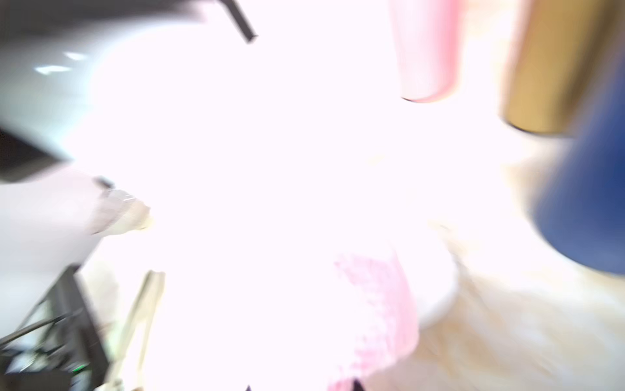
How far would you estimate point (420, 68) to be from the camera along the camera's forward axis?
22.3 cm

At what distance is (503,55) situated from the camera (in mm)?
233

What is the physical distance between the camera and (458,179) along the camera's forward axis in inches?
7.45

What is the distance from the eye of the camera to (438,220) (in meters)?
0.180

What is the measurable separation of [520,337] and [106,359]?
419mm

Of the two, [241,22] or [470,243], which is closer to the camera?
[470,243]

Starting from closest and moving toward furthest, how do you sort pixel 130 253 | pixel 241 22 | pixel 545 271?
pixel 545 271, pixel 130 253, pixel 241 22

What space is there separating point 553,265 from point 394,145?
147mm

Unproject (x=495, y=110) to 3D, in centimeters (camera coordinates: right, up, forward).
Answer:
(17.9, 6.8, 20.5)

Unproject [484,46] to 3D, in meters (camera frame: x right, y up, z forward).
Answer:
(0.208, 0.152, 0.251)

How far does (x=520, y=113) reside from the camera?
0.580 ft

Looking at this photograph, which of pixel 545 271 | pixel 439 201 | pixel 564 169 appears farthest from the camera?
pixel 439 201

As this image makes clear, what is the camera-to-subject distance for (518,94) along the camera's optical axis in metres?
0.171

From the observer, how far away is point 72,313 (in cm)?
35.6

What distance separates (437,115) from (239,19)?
0.684m

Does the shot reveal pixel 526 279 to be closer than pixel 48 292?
Yes

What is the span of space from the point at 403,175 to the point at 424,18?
0.127m

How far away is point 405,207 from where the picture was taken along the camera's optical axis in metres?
0.199

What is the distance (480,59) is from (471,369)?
0.279m

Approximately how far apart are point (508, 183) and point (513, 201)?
0.049 ft

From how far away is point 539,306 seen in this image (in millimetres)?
131

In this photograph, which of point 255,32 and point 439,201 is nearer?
point 439,201

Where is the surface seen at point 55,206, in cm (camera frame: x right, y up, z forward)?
(-50.6, -3.6, 44.3)
